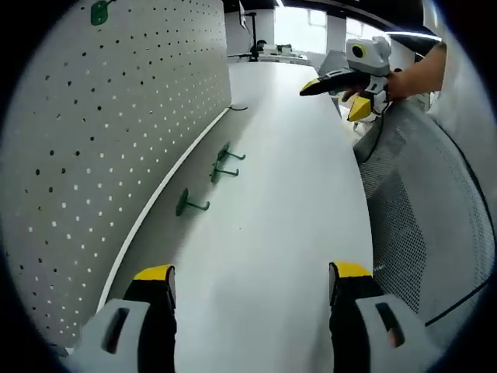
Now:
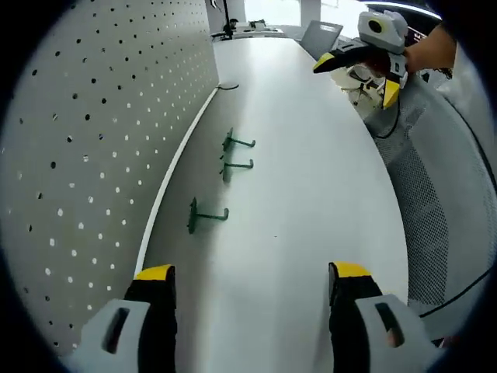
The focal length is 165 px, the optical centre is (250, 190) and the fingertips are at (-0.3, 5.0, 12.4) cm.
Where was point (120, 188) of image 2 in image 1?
[123, 182]
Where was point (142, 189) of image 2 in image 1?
[139, 188]
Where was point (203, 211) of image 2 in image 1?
[191, 200]
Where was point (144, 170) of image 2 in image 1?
[144, 173]
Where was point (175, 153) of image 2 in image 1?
[174, 164]
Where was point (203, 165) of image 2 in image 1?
[200, 170]
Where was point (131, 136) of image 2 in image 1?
[139, 144]
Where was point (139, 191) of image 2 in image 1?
[137, 189]
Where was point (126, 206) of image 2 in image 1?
[125, 197]
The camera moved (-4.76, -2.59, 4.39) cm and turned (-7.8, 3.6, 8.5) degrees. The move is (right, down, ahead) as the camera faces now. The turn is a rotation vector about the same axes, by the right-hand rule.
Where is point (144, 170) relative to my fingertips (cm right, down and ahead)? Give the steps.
Same point in image 1: (144, 173)
Lens distortion: too large to triangulate
Depth ≈ 17.1 cm
Right of the camera ≈ -13.1 cm
Down from the camera ≈ -2.4 cm
Offset = (right, down, depth) - fingertips = (-13.1, -2.4, 17.1) - (-0.3, 5.0, 12.4) = (-12.8, -7.4, 4.7) cm
Between the fingers? no
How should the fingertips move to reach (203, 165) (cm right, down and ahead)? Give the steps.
Same point in image 1: (200, 170)
Lens distortion: too large to triangulate
Depth ≈ 23.4 cm
Right of the camera ≈ -6.9 cm
Down from the camera ≈ -3.7 cm
Offset = (right, down, depth) - fingertips = (-6.9, -3.7, 23.4) - (-0.3, 5.0, 12.4) = (-6.6, -8.7, 11.0) cm
Between the fingers? no
